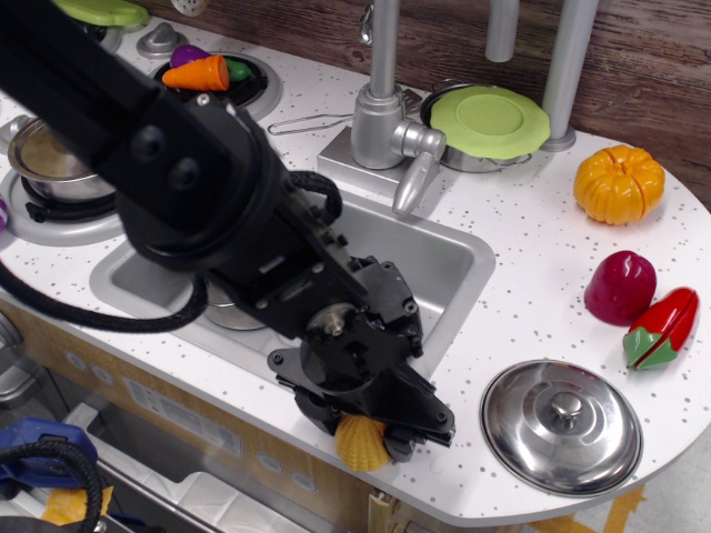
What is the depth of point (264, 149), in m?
0.18
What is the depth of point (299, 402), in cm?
36.3
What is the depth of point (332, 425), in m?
0.40
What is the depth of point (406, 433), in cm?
34.5
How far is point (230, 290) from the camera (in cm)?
21.4
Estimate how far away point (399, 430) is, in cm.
34.6
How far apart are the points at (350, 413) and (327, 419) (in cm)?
5.0
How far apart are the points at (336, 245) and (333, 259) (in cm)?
1.4
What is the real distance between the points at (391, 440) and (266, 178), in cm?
20.7
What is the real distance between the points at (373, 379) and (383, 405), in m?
0.04
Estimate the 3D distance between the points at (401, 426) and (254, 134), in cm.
20.6
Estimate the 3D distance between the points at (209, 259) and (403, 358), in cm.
13.1
